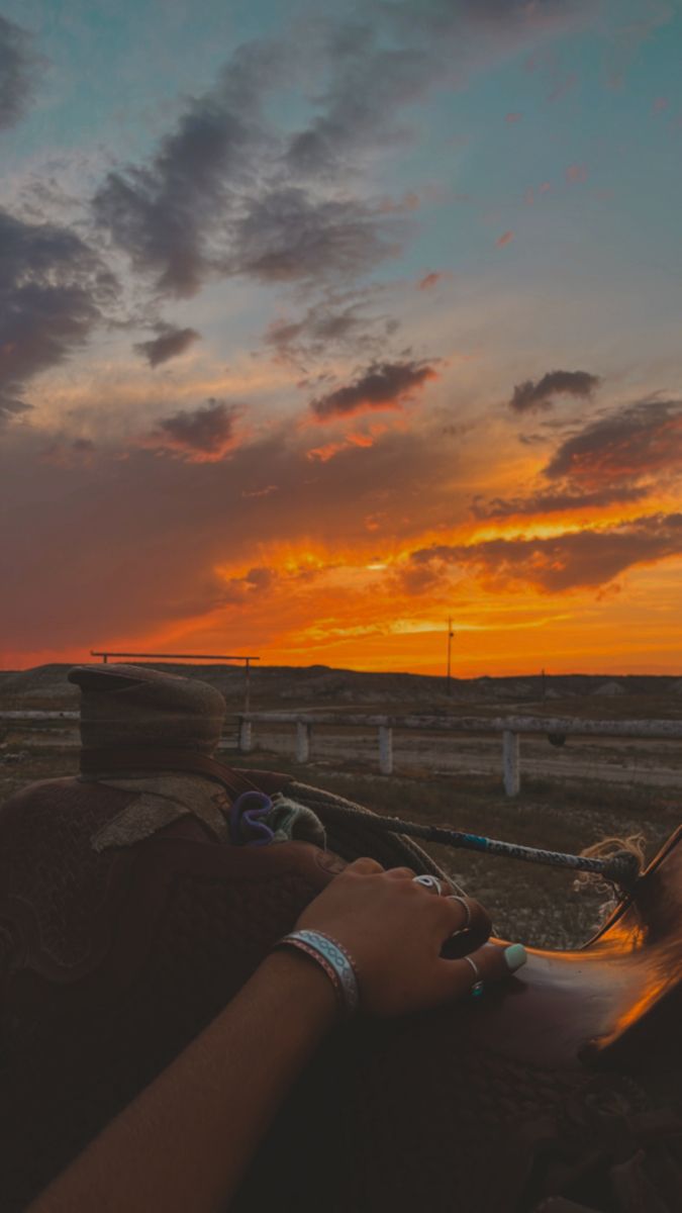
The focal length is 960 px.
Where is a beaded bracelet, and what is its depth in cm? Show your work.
Position in the image: (329, 963)
Edge pixels: (299, 930), (358, 1002)
Size in the image = √((358 − 299)² + (1002 − 930)²) = 93 px
True size ≈ 5.8 cm
Depth = focal length × true size / size in the image = 960 × 5.8 / 93 = 59.9 cm
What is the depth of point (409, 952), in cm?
63.2
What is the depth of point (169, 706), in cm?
86.1
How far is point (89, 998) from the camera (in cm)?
71.4
